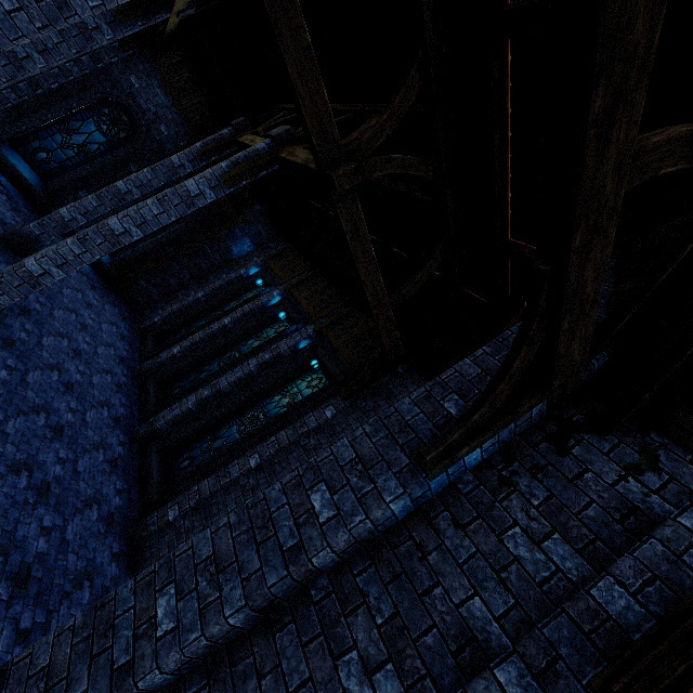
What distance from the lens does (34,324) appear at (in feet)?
27.3

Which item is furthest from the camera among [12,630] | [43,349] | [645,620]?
[43,349]

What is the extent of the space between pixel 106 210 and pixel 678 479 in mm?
12613

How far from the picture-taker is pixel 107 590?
19.8 ft

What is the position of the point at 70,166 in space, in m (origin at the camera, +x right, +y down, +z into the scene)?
(-9.51, -6.22, 11.96)

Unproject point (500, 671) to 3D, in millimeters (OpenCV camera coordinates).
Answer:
(885, 1867, 1988)

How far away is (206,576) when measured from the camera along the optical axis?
2896 millimetres

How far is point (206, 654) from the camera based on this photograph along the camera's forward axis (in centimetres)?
271

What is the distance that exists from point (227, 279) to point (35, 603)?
11.4 metres

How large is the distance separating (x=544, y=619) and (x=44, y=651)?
3.94 metres

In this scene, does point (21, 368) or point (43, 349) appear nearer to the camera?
point (21, 368)

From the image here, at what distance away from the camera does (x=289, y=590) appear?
2.78 metres

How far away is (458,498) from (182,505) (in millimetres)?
6580

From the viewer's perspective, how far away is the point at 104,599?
9.97 ft

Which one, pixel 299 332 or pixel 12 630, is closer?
pixel 12 630

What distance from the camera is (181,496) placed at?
7523 mm

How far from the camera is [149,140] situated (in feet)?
40.1

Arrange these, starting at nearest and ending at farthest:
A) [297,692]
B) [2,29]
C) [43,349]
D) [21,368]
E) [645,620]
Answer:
[645,620] → [297,692] → [2,29] → [21,368] → [43,349]

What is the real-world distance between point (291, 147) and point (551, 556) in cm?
736

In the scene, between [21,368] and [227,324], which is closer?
[21,368]

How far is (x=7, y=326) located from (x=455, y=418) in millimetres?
9380

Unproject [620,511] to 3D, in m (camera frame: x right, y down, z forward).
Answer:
(2.02, 1.22, 2.55)

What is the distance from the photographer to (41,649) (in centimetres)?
291
